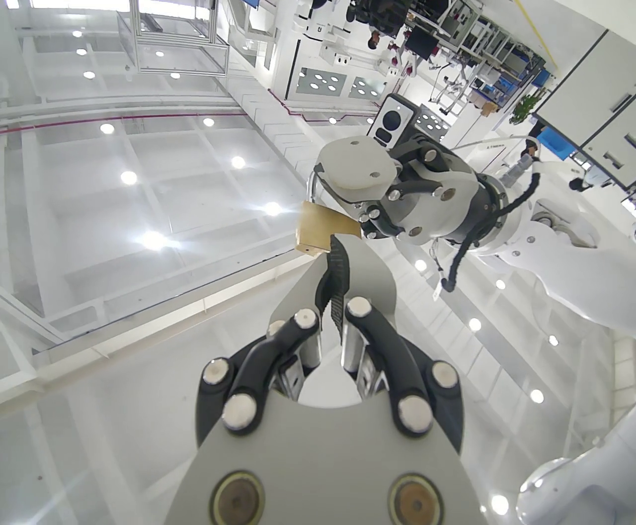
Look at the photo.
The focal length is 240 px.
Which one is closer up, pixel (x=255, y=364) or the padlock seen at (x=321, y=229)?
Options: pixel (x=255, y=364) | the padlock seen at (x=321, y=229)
pixel (x=255, y=364)
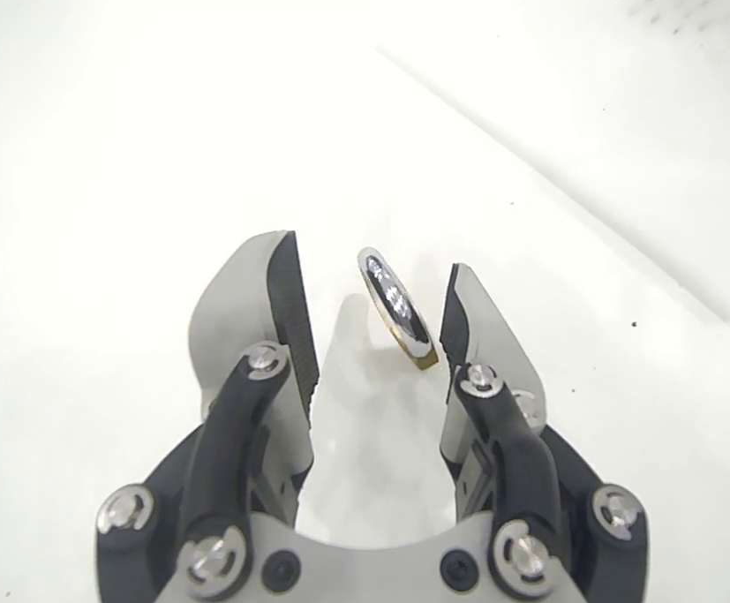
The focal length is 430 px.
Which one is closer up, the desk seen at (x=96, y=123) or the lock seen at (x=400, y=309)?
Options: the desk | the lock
the lock
